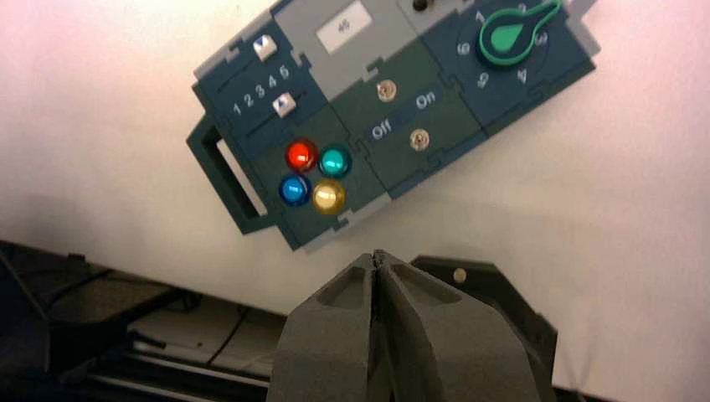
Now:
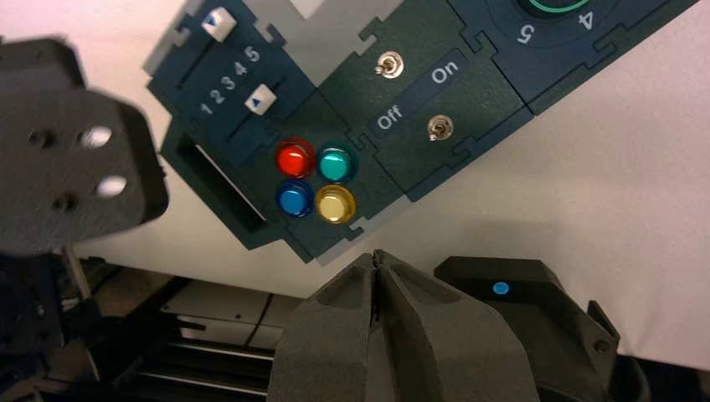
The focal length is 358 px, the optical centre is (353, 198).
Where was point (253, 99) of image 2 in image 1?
[279, 100]
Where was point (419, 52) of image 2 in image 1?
[409, 83]
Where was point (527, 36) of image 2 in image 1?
[484, 81]
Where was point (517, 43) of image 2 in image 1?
[477, 84]
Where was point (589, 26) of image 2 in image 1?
[524, 79]
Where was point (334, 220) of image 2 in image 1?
[325, 211]
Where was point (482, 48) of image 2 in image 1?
[453, 86]
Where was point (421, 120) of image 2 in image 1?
[405, 132]
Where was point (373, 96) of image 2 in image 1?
[370, 112]
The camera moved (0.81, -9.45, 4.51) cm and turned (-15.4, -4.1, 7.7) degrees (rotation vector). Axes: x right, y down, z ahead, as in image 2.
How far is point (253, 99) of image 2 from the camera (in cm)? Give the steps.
In image 1: (279, 100)
Lens distortion: small
With the camera's turn undone = (279, 100) rotated by (15.4, 4.1, -7.7) degrees = (278, -1)
Shift in y = -1 - 99 = -100 px
Pixels from centre = -1 - 198 = -199 px
Depth = (focal length × move down - pixels from centre × move ahead) / shift = (358 × (-9.45) - (-199) × 4.51) / (-100) = (-3383.1 - (-897.49)) / (-100) = -2485.61 / (-100) = 24.9 cm
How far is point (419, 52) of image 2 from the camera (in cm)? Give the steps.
In image 1: (409, 83)
Lens distortion: small
With the camera's turn undone = (409, 83) rotated by (15.4, 4.1, -7.7) degrees = (420, -49)
Shift in y = -49 - 52 = -101 px
Pixels from centre = -49 - 198 = -247 px
Depth = (focal length × move down - pixels from centre × move ahead) / shift = (358 × (-9.45) - (-247) × 4.51) / (-101) = (-3383.1 - (-1113.97)) / (-101) = -2269.13 / (-101) = 22.5 cm
